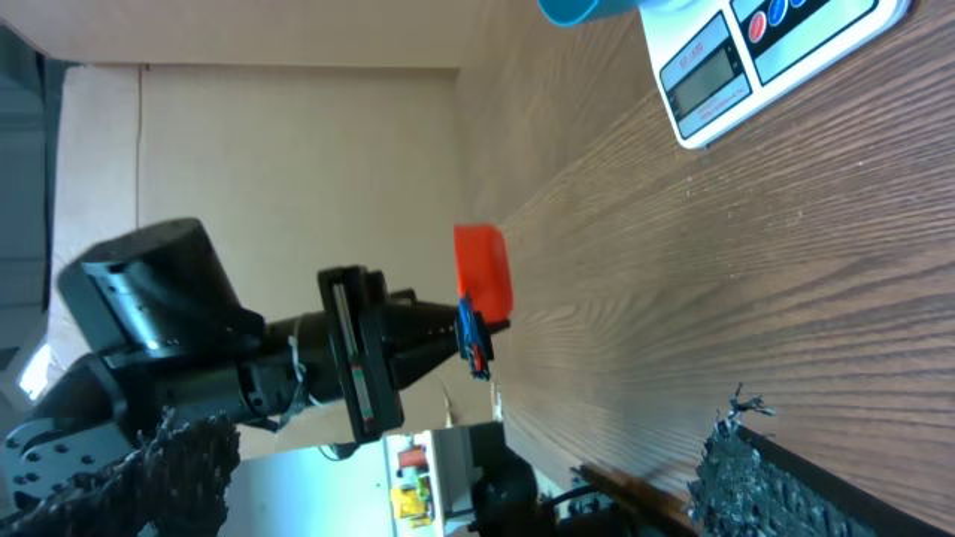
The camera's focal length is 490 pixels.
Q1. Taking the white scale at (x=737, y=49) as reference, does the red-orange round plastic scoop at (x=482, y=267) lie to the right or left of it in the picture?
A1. Left

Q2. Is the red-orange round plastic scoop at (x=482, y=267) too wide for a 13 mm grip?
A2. Yep

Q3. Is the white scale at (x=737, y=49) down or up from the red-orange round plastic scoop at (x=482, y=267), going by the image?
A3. Up

